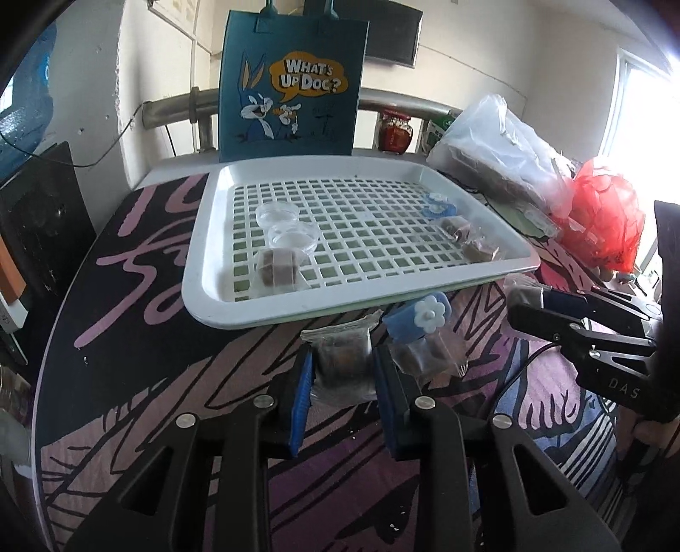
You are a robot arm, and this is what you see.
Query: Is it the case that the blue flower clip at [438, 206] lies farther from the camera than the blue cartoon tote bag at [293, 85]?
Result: no
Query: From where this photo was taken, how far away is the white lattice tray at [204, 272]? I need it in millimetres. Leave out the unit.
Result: 144
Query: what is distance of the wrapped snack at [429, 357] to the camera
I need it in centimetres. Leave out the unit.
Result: 14.0
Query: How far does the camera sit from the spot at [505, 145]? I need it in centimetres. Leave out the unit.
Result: 36.6
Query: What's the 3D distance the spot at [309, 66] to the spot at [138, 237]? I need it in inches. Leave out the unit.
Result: 15.4
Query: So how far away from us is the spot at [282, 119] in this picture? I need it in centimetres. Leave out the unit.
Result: 39.1
